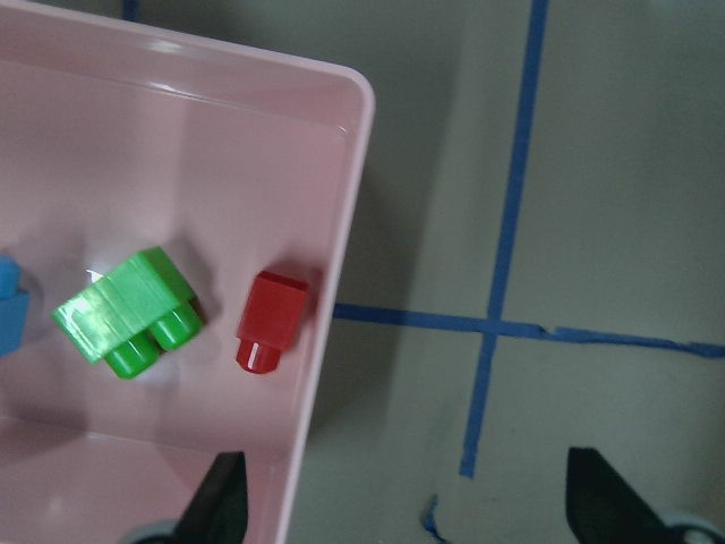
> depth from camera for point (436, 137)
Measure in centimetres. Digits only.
32.2
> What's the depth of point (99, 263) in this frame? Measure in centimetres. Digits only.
32.5
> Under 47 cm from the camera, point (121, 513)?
Yes.
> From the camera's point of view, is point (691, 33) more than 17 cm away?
Yes.
